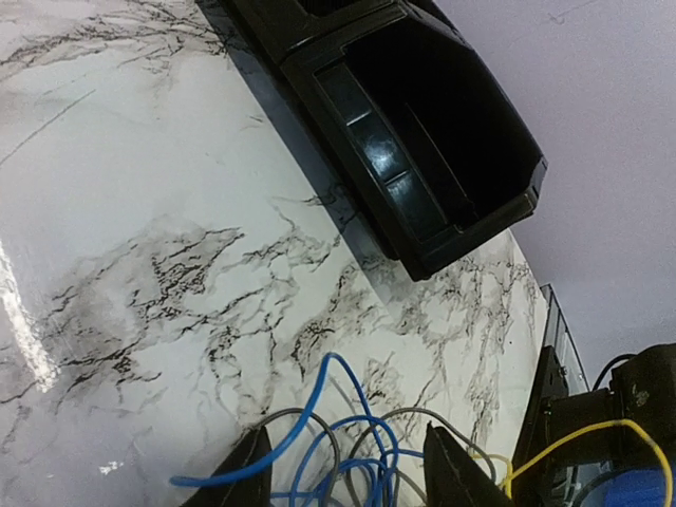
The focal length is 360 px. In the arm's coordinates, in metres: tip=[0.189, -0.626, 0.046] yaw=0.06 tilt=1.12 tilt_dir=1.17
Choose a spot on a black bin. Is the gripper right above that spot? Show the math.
Black bin: pixel (423, 138)
Spot straight below the gripper: (291, 445)
Gap right in the image ~ 0.110 m
Gap up in the image ~ 0.227 m
Image right, in the arm's axes = (cos(yaw), sin(yaw)) = (cos(0.06), sin(0.06)) = (0.998, 0.060)
Image up, in the arm's axes = (-sin(yaw), cos(yaw)) = (-0.060, 0.998)
Move = gap right * image right + gap up * image up = 0.110 * (0.998, 0.060) + 0.227 * (-0.060, 0.998) = (0.096, 0.233) m
New position = tip + move = (0.189, -0.626) + (0.096, 0.233) = (0.285, -0.393) m
Length of the move = sqrt(0.096**2 + 0.233**2) = 0.252 m
Lined up (within 0.02 m)? 0.252 >= 0.02, so no
